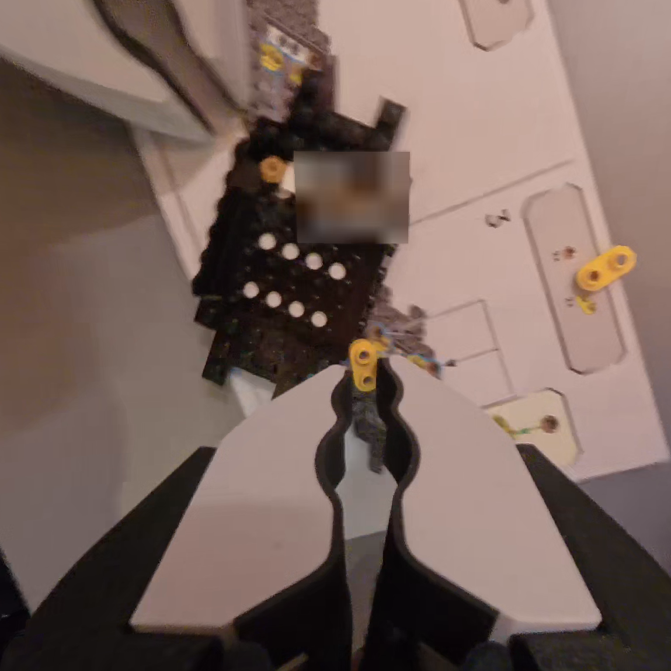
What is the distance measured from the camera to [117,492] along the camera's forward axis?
18.2 cm

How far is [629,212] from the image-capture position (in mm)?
138

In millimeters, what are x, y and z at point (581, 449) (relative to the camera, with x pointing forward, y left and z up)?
(142, -81, -39)

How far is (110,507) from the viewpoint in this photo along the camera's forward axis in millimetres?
183

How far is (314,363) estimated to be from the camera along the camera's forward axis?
0.513 feet

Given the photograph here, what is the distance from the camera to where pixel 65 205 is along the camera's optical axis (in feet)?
0.586

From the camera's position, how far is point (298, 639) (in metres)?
0.066

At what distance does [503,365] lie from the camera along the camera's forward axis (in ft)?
0.483

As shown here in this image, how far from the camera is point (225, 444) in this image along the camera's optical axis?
9.5 centimetres

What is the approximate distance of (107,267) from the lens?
0.580 ft

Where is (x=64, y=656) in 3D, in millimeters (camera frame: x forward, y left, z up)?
(57, 34, -42)

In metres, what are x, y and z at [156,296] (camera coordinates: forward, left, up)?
(0.173, 0.061, 0.010)
